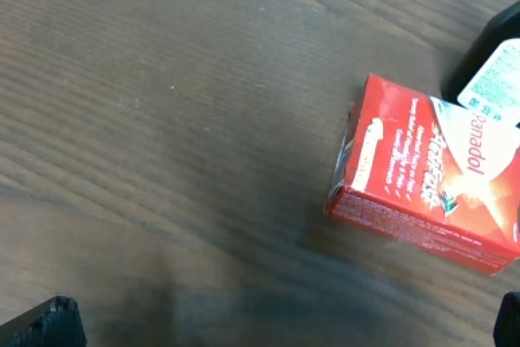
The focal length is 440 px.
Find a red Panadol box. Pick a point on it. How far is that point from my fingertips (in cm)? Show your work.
Where the fingertips would meet: at (274, 318), depth: about 9.5 cm
Red Panadol box: at (426, 184), depth: about 19.4 cm
Ahead = object depth - fingertip depth = 19.4 - 9.5 = 9.9 cm
Right of the fingertips: about 6.7 cm
Down from the fingertips: about -2.4 cm
Total distance = sqrt(ahead^2 + right^2 + down^2) = sqrt(9.9^2 + 6.7^2 + (-2.4)^2) = 12.2 cm
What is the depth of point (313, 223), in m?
0.21
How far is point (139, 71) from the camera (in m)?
0.24
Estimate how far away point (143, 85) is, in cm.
23.2
